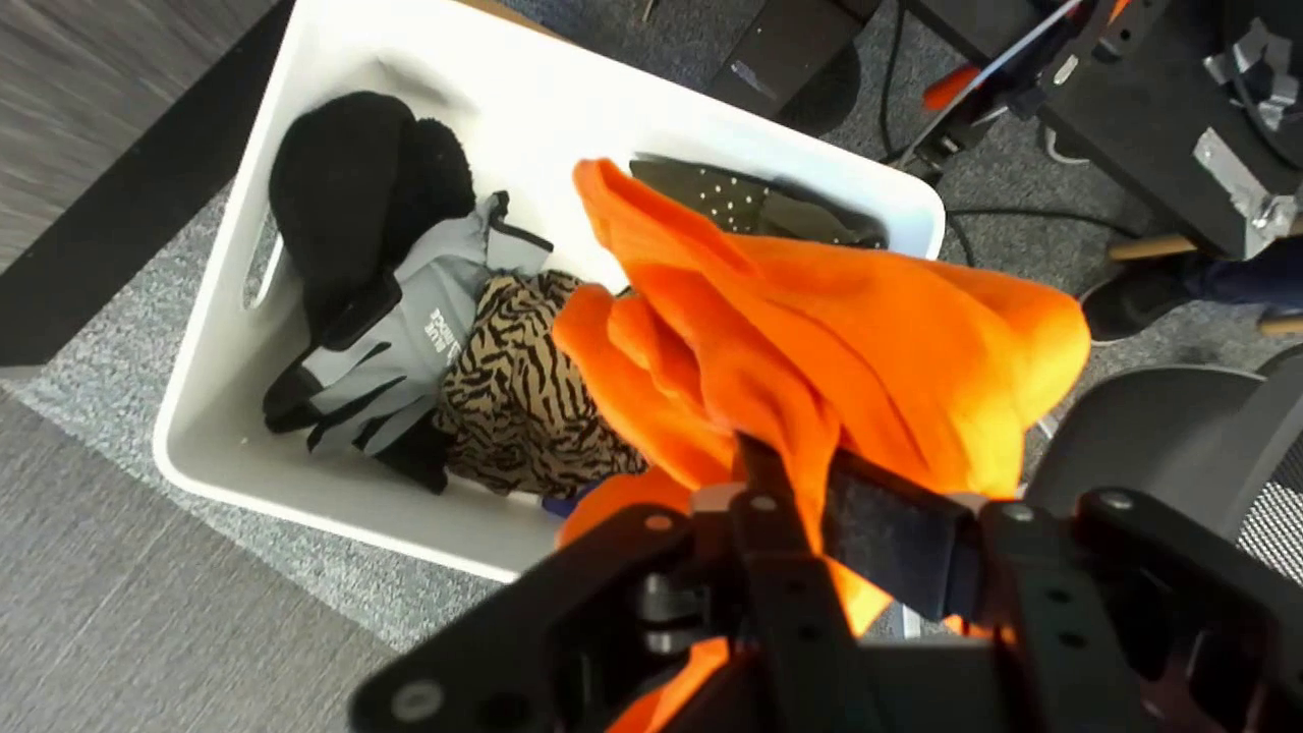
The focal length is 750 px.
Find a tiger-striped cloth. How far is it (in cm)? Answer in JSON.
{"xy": [524, 396], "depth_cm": 51.0}
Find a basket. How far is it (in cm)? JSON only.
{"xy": [556, 87], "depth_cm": 45.8}
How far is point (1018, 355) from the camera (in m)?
0.17
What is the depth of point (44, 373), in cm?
113.0
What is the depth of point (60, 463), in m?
1.14
